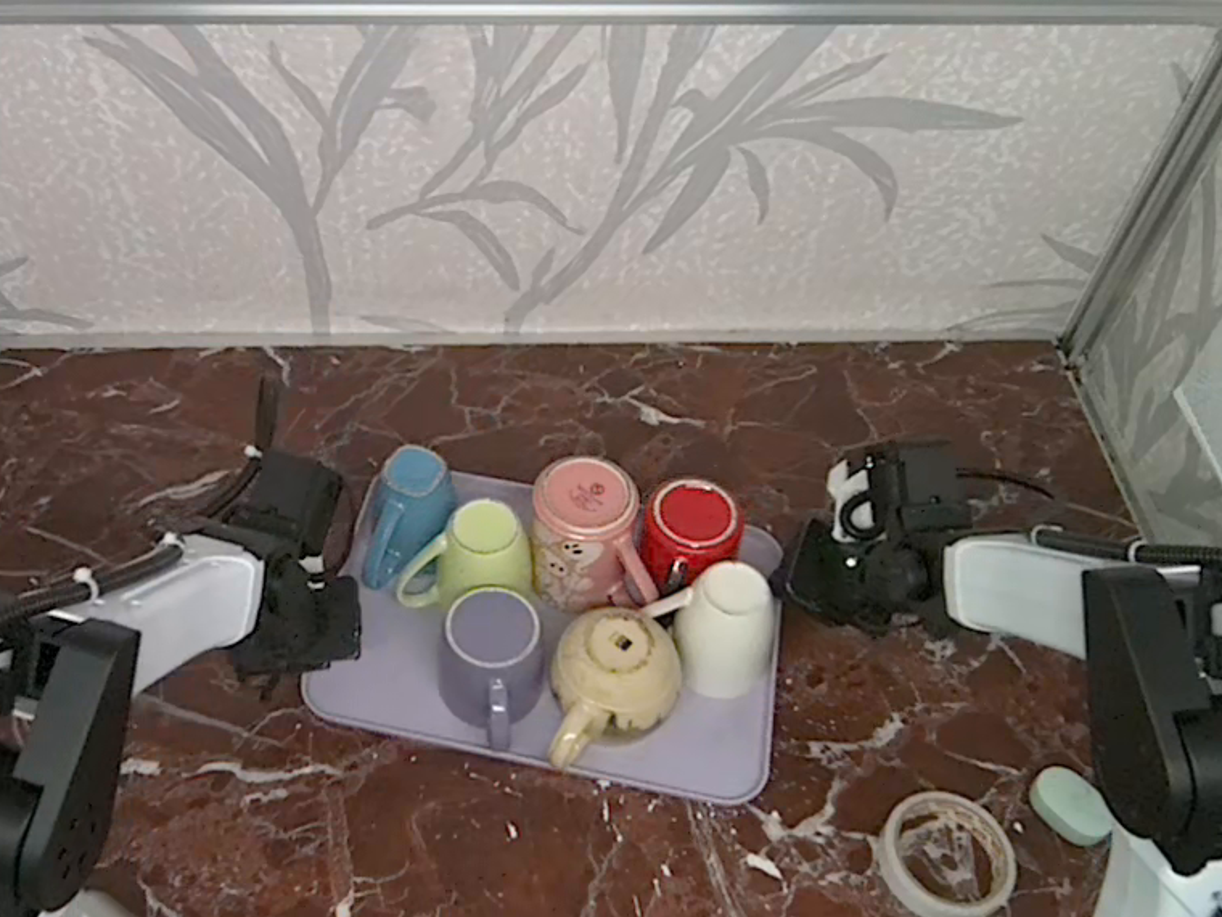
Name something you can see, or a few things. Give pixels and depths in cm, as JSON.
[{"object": "clear tape roll", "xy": [946, 859], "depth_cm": 89.4}]
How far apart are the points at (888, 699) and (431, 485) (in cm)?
41.8
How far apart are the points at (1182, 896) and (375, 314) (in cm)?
89.5
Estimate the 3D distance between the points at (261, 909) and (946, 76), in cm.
90.7
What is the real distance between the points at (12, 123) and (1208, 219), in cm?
110.0
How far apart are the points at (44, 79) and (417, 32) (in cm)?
33.3
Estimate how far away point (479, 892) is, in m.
0.883
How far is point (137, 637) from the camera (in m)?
0.544
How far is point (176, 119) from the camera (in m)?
1.078
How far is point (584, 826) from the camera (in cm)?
91.3
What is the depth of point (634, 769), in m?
0.921
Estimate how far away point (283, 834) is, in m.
0.907
